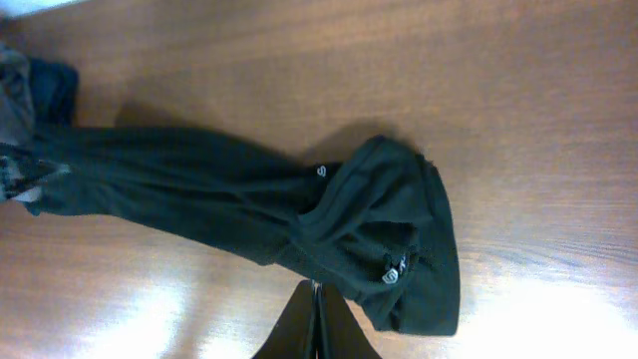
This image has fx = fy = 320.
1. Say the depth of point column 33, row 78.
The depth is 521mm.
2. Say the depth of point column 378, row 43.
The depth is 402mm.
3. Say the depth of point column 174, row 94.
The depth is 496mm.
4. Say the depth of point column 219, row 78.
The depth is 472mm.
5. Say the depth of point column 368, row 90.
The depth is 406mm.
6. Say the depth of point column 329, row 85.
The depth is 422mm.
